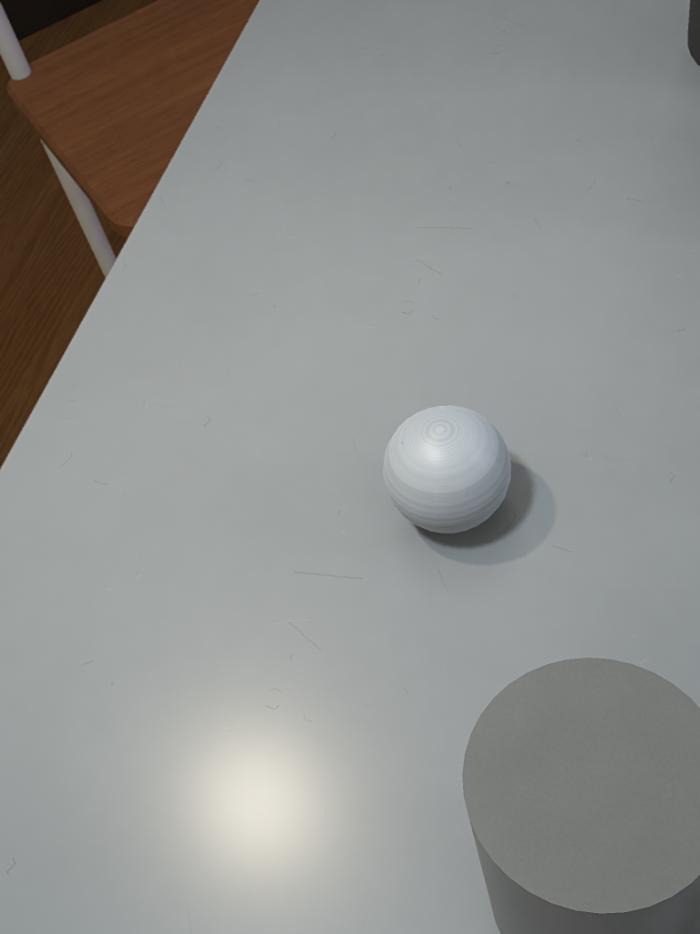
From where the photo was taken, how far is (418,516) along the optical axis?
371 mm

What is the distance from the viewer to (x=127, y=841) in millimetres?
345

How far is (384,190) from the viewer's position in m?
0.51

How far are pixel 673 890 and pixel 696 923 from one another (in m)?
0.05

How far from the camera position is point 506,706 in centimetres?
26.3

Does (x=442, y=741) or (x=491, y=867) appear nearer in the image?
(x=491, y=867)

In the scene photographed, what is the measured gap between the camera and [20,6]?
243.3 cm

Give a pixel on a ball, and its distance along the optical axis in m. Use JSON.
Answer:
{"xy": [447, 469], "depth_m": 0.360}

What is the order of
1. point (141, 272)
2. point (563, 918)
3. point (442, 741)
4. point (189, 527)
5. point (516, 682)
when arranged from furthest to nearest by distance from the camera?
point (141, 272), point (189, 527), point (442, 741), point (516, 682), point (563, 918)

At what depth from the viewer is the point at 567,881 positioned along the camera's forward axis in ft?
0.78

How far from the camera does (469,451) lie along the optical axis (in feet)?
1.19

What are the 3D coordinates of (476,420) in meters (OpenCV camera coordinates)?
(0.041, -0.015, 0.370)

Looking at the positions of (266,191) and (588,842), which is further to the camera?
(266,191)

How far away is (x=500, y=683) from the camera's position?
35.5 cm

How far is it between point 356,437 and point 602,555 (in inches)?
4.04

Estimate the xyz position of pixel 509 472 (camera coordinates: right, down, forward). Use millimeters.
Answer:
(53, 2, 375)

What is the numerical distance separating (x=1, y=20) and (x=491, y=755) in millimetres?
1440

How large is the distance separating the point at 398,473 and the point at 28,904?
17.2 centimetres
